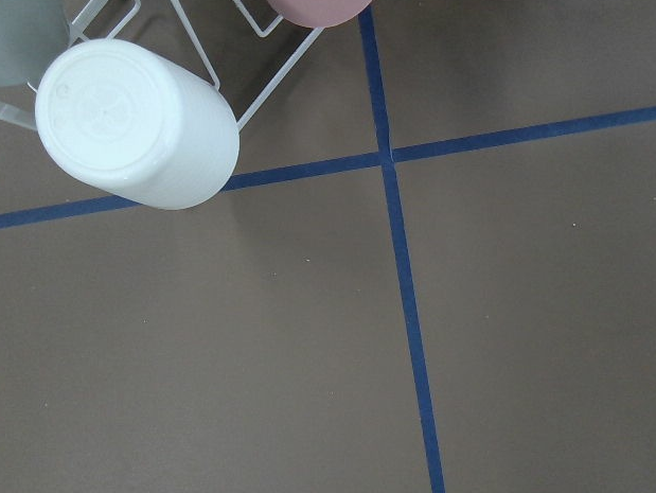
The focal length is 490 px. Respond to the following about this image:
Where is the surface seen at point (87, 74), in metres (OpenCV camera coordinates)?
(-0.092, -0.066, 0.189)

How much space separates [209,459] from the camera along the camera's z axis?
0.362 metres

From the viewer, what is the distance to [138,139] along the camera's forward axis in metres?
0.193

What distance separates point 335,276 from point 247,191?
0.285 feet

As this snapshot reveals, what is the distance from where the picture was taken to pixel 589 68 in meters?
0.345

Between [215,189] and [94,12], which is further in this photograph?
[94,12]

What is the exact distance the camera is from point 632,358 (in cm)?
35.9

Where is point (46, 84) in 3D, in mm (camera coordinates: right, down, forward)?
(-108, -62, 189)

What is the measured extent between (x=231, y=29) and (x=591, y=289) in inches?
12.40

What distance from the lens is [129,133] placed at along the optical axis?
19.3 cm

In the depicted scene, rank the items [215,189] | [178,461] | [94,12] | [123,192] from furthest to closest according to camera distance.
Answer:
[178,461]
[94,12]
[215,189]
[123,192]

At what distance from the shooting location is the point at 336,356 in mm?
357

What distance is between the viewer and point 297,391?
14.13 inches

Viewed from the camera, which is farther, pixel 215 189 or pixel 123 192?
pixel 215 189

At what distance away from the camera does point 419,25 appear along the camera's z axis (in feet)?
1.125

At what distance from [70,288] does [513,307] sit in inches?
12.56

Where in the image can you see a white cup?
(138,126)

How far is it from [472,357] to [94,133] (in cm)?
28.5
